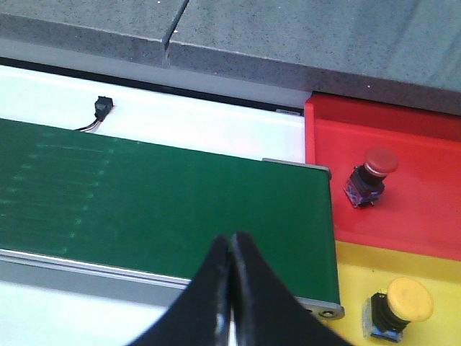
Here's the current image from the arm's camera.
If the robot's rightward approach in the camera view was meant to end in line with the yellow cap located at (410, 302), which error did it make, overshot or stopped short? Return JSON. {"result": "stopped short"}
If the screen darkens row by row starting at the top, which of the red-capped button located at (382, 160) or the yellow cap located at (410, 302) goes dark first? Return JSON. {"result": "the red-capped button"}
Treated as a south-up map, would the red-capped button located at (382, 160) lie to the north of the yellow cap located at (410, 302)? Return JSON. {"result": "no"}
